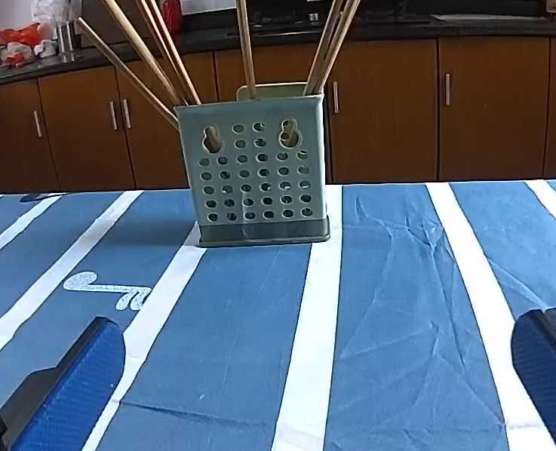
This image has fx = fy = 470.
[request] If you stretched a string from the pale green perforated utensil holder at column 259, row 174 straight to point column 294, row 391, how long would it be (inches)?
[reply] 8.2 inches.
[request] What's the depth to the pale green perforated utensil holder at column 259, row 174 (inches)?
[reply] 16.4 inches.
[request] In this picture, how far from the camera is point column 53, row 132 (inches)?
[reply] 66.3 inches.
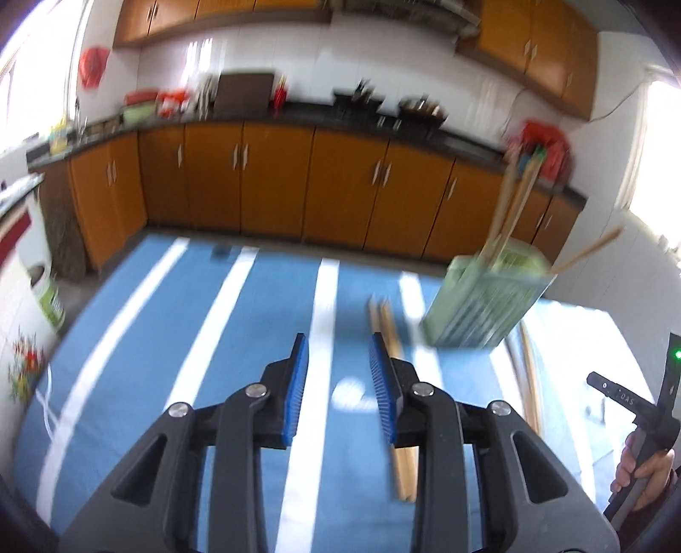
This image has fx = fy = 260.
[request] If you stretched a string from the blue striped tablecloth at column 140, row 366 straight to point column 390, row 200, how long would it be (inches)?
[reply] 53.2 inches.
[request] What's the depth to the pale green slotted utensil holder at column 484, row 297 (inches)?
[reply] 9.8 inches.
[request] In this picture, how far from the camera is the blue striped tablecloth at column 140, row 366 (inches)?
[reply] 8.4 inches.
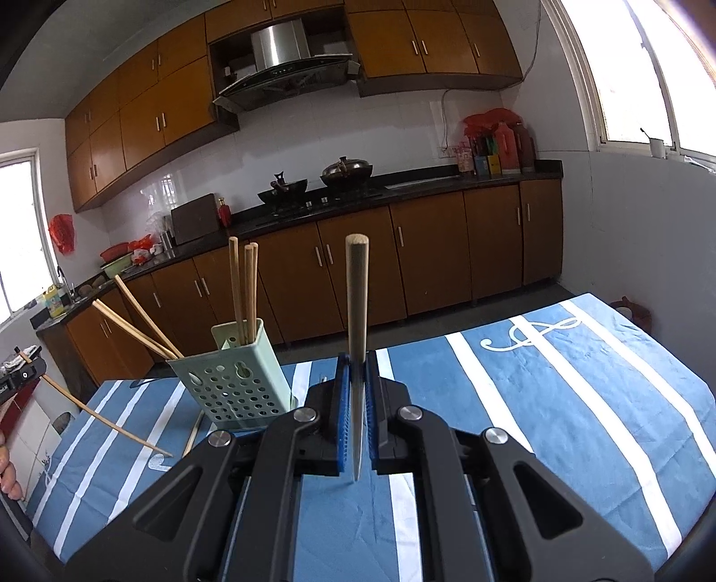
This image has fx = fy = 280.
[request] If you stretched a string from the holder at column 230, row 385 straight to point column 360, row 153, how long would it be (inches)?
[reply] 70.1 inches.
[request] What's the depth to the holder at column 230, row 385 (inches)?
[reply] 11.7 inches.
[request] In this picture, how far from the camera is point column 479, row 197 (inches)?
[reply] 52.3 inches.
